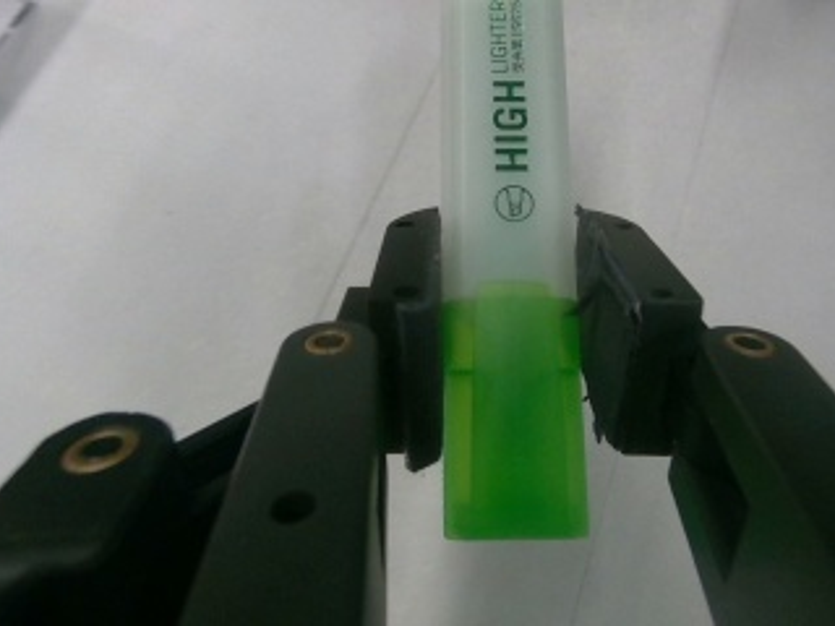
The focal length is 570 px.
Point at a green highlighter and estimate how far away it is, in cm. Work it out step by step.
Location: (512, 436)
Edges: (444, 269), (572, 269)
Apparent span = 572 - 444 = 128 px
True span ≈ 2.1 cm
Distance = focal length * true span / apparent span = 570 * 2.1 / 128 = 9.4 cm
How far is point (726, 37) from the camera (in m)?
0.191
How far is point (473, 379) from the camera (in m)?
0.089
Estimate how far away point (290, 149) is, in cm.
18.2
